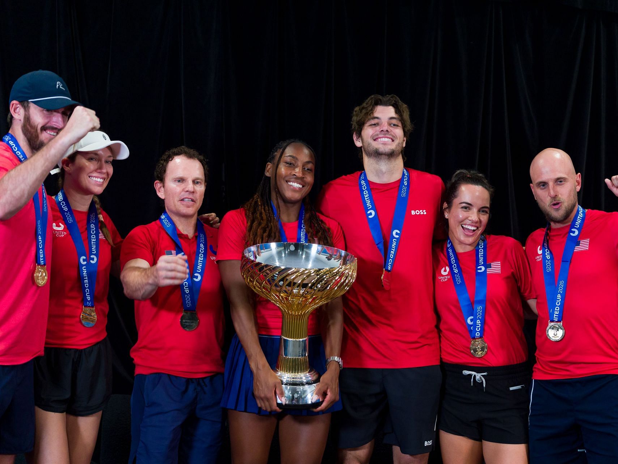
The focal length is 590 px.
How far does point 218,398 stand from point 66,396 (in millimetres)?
665

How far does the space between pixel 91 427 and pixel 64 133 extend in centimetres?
140

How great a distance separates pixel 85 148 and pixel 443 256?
1.88 metres

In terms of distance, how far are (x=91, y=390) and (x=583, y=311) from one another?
7.65 feet

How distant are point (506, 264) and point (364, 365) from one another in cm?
90

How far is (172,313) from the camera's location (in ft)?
8.93

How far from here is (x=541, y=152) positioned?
3110 millimetres

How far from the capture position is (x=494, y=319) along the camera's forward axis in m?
2.94

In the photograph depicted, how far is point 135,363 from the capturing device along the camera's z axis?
2.75 meters

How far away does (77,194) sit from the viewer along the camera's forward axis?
286 cm

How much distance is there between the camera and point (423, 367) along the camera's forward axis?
2.90 m

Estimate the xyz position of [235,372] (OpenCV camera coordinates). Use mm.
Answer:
(-331, 634, 2679)

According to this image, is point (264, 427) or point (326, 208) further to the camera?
point (326, 208)

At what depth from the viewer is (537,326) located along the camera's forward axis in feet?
10.2

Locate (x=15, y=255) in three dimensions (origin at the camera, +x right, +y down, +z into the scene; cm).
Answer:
(-113, 9, 231)

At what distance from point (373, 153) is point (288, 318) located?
3.89 feet

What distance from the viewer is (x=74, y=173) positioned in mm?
2822

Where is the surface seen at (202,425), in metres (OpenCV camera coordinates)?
(-0.48, 0.88, 2.71)

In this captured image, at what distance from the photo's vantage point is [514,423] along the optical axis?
9.45 feet
